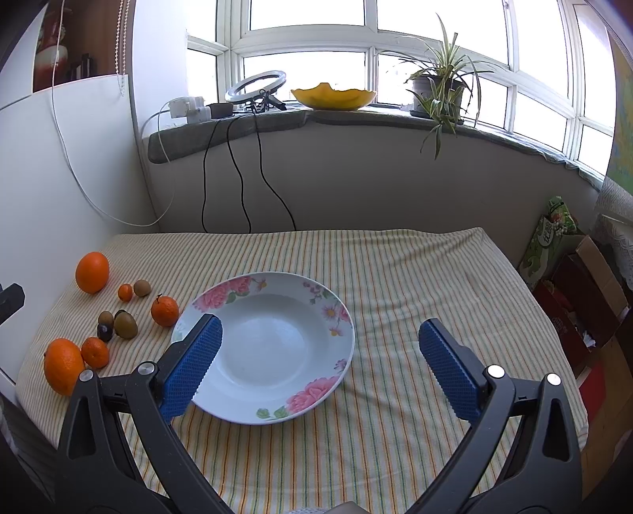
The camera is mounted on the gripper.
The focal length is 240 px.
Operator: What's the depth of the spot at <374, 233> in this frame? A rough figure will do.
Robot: about 16 inches
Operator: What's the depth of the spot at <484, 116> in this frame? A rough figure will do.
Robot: about 40 inches
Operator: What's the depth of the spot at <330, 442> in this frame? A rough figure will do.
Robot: about 6 inches
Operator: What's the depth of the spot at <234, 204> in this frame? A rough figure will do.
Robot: about 21 inches
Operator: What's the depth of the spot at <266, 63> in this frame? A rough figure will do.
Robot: about 38 inches
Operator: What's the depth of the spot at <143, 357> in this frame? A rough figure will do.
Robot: about 8 inches
